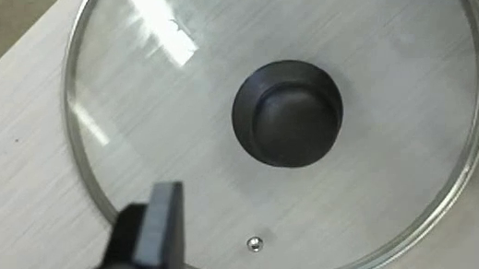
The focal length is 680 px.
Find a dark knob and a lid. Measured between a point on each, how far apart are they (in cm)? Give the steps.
Dark knob: pixel (285, 114), depth ≈ 33.7 cm
Lid: pixel (281, 62), depth ≈ 35.7 cm
Difference in the image plane ≈ 2.8 cm
Depth difference = 35.7 - 33.7 = 2.0 cm
Straight-line distance = √(difference in the image plane² + depth difference²) = √(2.8² + 2.0²) = 3.4 cm
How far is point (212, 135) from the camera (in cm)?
40.3
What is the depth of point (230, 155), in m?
0.408
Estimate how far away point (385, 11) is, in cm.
38.8
